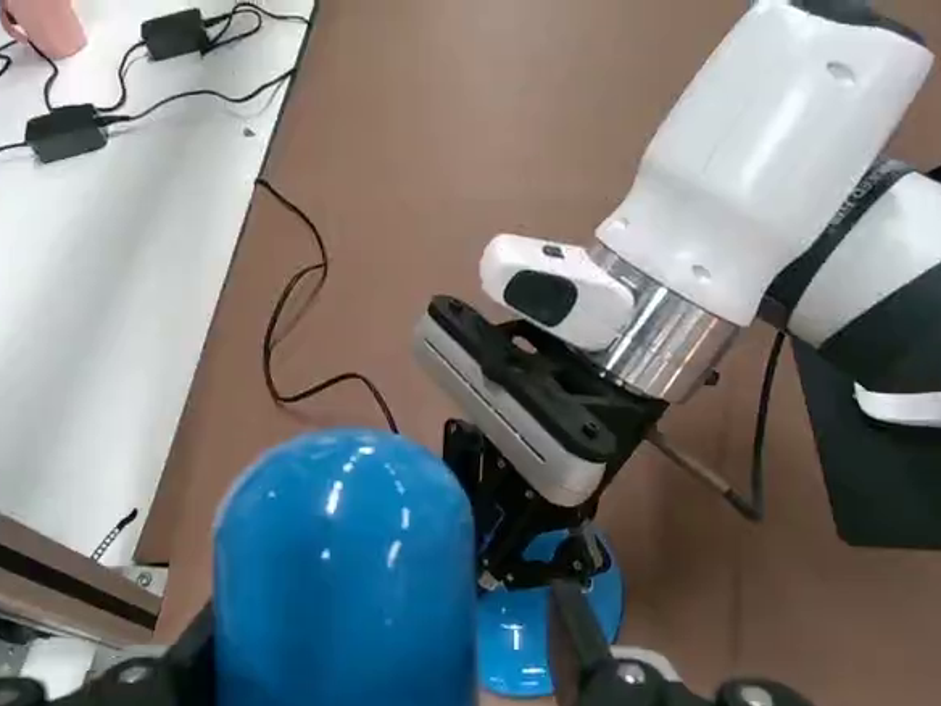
Q1. Teleop check: in the wrist view, should I jog up or down to line up with the blue lampshade at <345, 581>, and how far?
A1. Move 24 millimeters up.

Q2. lateral delta fingertips to the blue lampshade at <345, 581>
A2. For the blue lampshade at <345, 581>: 7 millimeters to the left.

